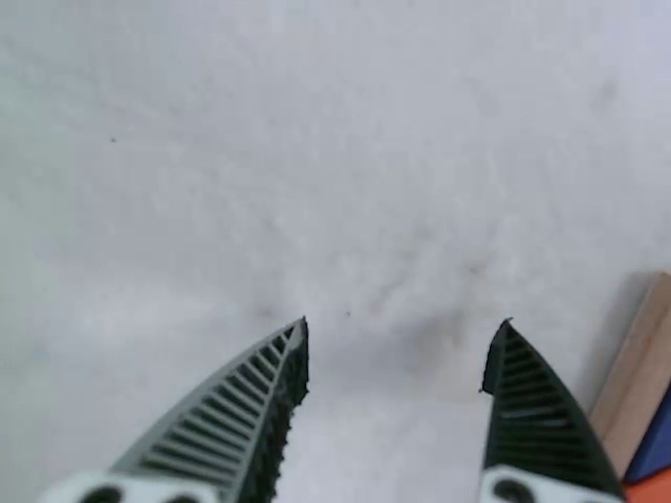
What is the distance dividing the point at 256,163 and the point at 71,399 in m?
0.083

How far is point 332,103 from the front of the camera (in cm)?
10.8

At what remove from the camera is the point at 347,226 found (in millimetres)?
116

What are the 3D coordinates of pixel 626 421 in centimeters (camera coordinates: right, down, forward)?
(7.6, 4.4, 12.0)

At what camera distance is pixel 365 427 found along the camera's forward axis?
0.438ft

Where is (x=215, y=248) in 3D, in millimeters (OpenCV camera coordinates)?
(-27, 1, 118)

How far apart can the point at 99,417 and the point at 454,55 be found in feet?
0.429

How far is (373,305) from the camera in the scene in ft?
0.400

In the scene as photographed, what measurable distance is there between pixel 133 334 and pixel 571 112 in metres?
0.120

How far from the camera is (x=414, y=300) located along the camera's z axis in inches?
4.79

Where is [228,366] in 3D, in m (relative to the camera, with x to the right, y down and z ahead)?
(-0.021, 0.026, 0.105)

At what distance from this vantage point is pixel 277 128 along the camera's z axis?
0.110 m

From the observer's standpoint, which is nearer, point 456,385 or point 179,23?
point 179,23

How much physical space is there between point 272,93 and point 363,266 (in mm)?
47

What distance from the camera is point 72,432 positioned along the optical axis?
134 mm

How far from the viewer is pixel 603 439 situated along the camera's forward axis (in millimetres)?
125

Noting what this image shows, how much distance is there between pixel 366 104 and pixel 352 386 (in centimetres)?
7.3

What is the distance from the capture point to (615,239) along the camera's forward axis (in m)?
0.118

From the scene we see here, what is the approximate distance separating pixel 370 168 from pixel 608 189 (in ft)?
0.188
